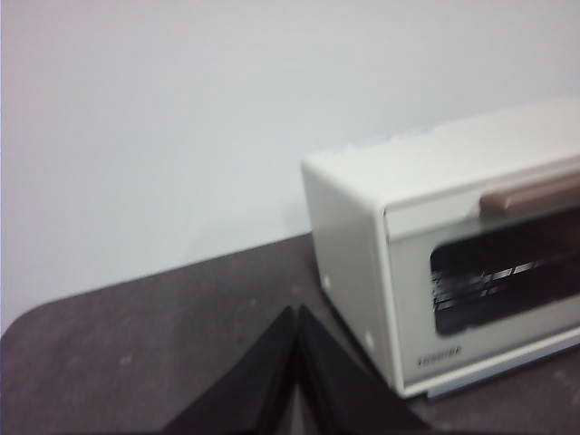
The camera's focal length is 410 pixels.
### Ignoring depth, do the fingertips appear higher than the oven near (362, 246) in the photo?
No.

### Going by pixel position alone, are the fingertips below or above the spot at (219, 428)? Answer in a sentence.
In the picture, the fingertips are above the spot at (219, 428).

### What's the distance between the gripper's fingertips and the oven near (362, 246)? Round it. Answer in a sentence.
The Euclidean distance from the gripper fingertips to the oven is 8 inches.

